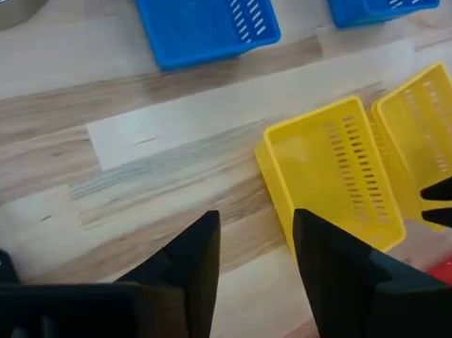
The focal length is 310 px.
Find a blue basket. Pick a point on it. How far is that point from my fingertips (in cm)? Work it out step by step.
Where the fingertips would meet: pixel (256, 224), depth ≈ 11.0 cm
Blue basket: pixel (203, 29), depth ≈ 30.1 cm
Ahead = object depth − fingertip depth = 30.1 − 11.0 = 19.1 cm
Right of the fingertips ≈ -3.5 cm
Down from the fingertips ≈ -15.8 cm
Total distance = √(ahead² + right² + down²) = √(19.1² + (-3.5)² + (-15.8)²) = 25.0 cm
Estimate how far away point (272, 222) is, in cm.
31.6
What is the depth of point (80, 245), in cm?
25.5
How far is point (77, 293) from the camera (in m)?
0.035
